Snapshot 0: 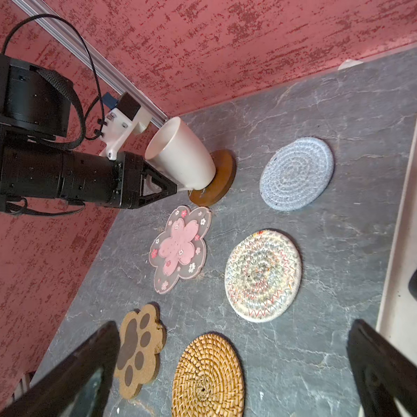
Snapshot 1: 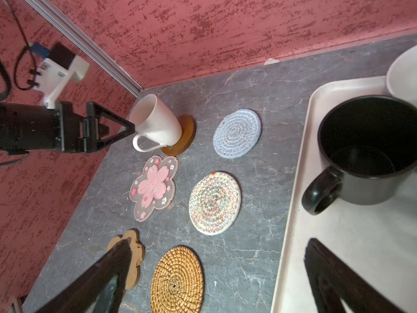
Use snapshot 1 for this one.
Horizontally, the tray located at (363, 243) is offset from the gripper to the right.
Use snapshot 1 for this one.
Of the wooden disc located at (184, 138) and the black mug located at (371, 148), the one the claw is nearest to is the black mug.
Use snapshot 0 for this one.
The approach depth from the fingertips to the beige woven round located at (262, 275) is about 155 millimeters.
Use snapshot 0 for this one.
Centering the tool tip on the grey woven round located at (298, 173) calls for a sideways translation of 96 millimeters to the right.
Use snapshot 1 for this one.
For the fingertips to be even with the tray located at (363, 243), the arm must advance 73 millimeters.
